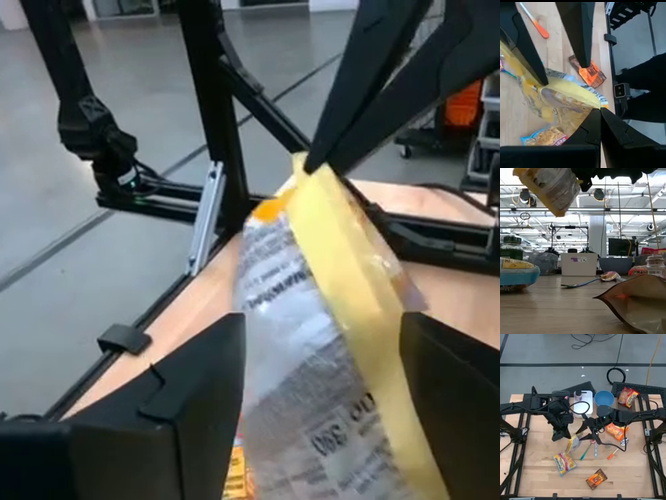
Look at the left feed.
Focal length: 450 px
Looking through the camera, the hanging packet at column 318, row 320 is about 0.113 metres away.
